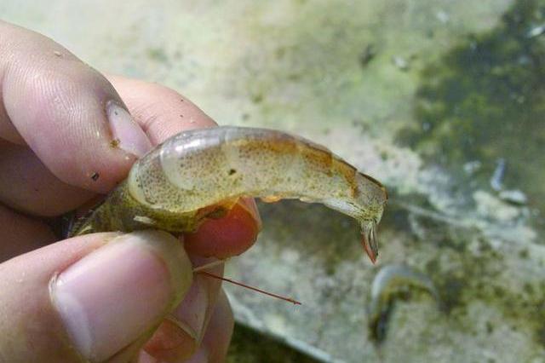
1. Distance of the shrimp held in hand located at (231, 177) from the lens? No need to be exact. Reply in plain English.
Depth: 15 cm.
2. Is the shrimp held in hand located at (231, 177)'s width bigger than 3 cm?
nope
